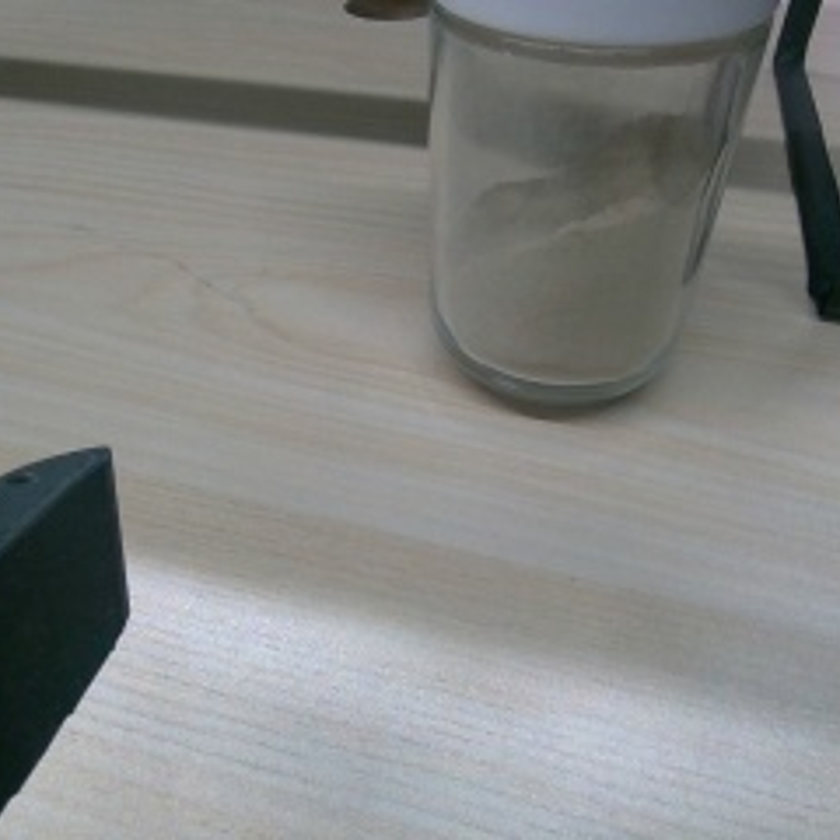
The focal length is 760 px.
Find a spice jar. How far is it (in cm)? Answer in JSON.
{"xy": [589, 89], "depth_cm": 18.3}
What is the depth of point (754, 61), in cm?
19.4
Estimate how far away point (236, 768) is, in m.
0.167
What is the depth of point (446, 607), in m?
0.197
